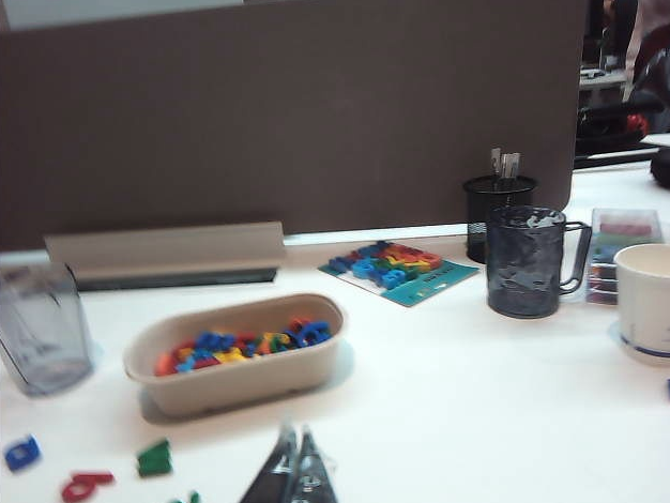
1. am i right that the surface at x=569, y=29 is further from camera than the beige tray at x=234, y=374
Yes
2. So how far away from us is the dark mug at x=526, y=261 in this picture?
47.4 cm
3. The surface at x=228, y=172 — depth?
72.5 cm
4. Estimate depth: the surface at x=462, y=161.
69.0 cm
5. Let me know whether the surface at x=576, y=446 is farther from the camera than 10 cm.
Yes
